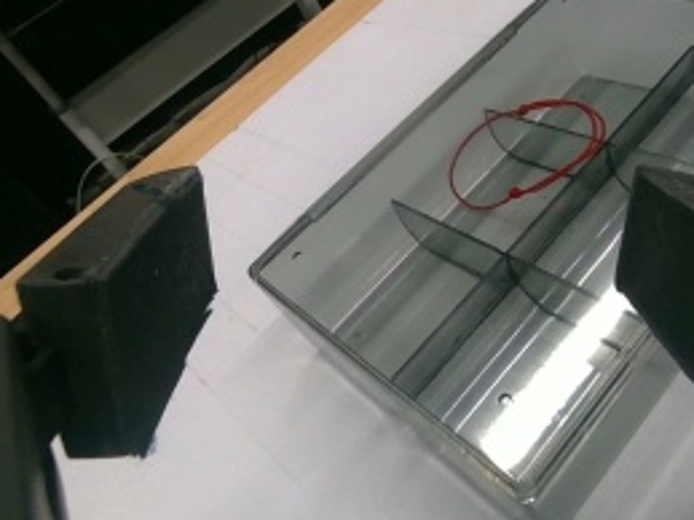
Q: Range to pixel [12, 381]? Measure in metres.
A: 0.064 metres.
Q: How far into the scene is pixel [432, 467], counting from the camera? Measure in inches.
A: 7.2 inches.
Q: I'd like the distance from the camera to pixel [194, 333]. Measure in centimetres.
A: 10.3 centimetres.
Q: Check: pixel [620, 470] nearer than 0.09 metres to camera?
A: No.
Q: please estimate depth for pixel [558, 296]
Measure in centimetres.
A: 19.6 centimetres.
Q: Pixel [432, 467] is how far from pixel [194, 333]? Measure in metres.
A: 0.110 metres.
